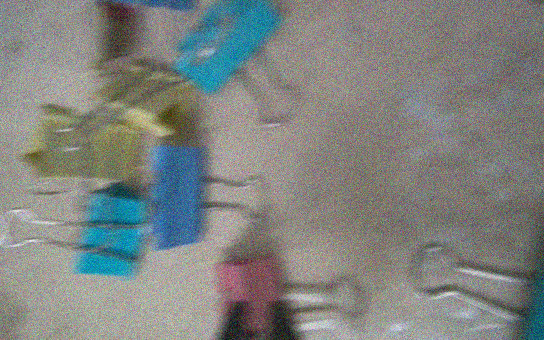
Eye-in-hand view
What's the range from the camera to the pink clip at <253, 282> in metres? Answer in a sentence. Its depth is about 0.126 metres.
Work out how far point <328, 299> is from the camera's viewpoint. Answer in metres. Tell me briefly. About 0.127 metres.
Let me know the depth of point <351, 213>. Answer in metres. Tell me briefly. 0.123 metres or so.
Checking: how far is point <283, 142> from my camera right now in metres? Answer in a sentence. It's about 0.134 metres away.
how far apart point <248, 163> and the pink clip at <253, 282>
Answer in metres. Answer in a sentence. I get 0.057 metres.
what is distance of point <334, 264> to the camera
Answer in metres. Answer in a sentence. The camera is 0.126 metres from point <334, 264>.
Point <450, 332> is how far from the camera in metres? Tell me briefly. 0.111 metres from the camera.
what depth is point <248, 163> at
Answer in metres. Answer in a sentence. That's 0.141 metres.
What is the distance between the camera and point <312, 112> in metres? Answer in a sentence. The depth is 0.129 metres.
